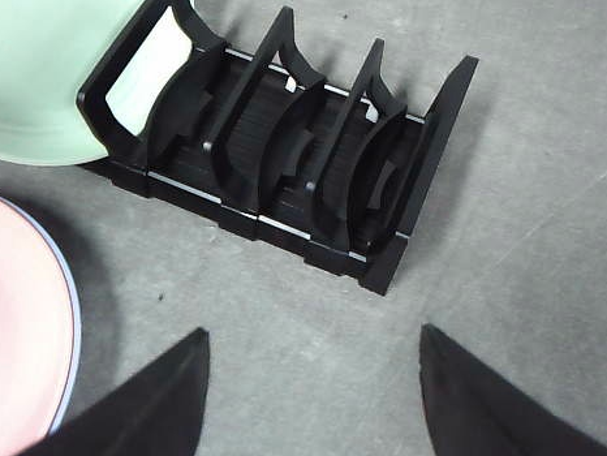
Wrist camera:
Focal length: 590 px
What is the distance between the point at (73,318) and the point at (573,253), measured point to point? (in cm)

28.4cm

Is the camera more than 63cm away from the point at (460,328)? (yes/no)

No

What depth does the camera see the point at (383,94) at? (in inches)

13.8in

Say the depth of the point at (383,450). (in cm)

30.6cm

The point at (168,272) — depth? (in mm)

340mm

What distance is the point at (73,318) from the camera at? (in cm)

30.1cm

